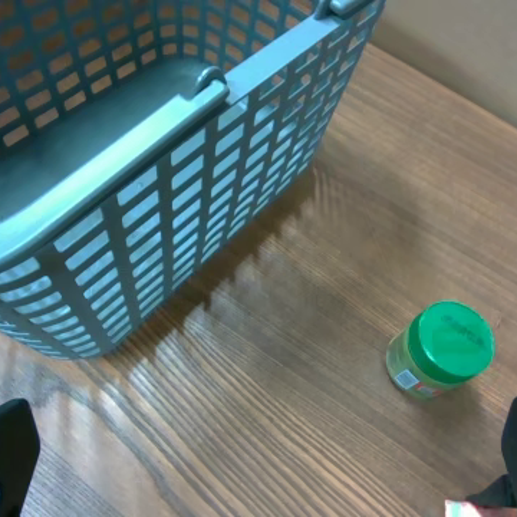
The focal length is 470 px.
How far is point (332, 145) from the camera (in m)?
0.584
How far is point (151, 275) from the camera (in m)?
0.340
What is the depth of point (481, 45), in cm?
60.9
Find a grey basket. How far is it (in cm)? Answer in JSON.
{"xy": [59, 138], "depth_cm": 51.0}
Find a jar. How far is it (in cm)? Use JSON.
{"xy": [441, 351], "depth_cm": 37.5}
